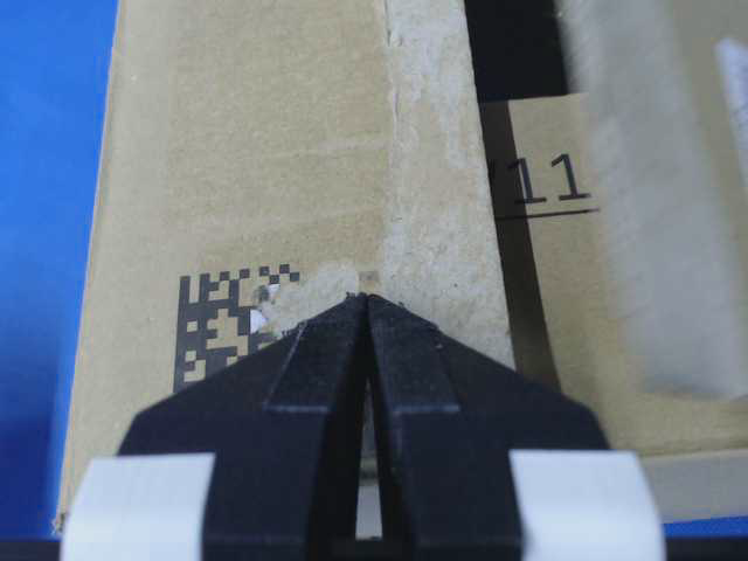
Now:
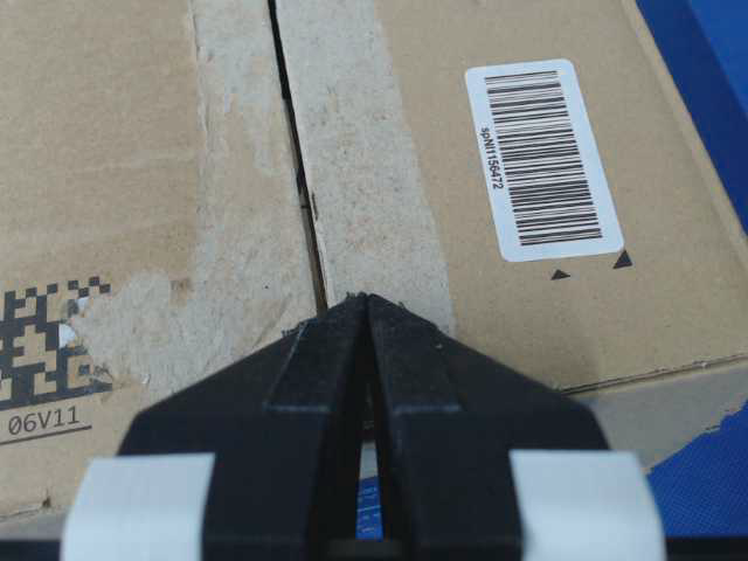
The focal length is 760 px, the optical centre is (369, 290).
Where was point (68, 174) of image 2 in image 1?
[259, 159]
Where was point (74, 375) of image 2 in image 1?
hidden
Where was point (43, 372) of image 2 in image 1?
[235, 356]
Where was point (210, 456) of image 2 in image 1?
on the gripper
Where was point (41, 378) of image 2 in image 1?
[235, 360]
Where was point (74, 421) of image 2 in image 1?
hidden
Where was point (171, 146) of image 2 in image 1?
[360, 134]
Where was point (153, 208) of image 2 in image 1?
[342, 197]
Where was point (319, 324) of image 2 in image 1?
on the gripper
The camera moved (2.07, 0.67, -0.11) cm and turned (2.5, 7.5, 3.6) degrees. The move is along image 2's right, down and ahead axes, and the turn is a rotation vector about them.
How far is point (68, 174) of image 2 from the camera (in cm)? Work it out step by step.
Same point in image 1: (259, 159)
Lens distortion: small
With the camera's turn undone = (259, 159) rotated by (-2.5, -7.5, -3.6) degrees = (149, 200)
Parallax in x = 149 - 68 = 81 px
Pixels from centre = 149 - 369 = -220 px
Depth = (focal length · move right - pixels from centre · move ahead) / parallax = (760 · 2.07 - (-220) · (-0.11)) / 81 = (1573.2 - 24.2) / 81 = 1549 / 81 = 19.1 cm
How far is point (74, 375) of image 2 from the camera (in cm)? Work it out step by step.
Same point in image 1: hidden, so can't triangulate
Depth ≈ 16.5 cm
